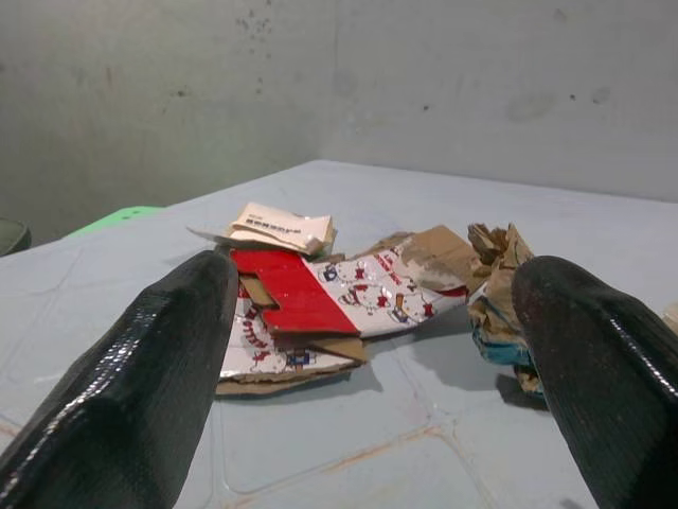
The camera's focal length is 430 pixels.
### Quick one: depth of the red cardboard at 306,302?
27.7 centimetres.

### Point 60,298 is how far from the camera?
30.9 centimetres.

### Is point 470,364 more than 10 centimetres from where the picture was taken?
Yes.

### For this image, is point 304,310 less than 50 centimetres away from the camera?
Yes.

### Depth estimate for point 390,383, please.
24.1 centimetres.

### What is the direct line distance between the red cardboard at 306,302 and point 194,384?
20.3 centimetres.

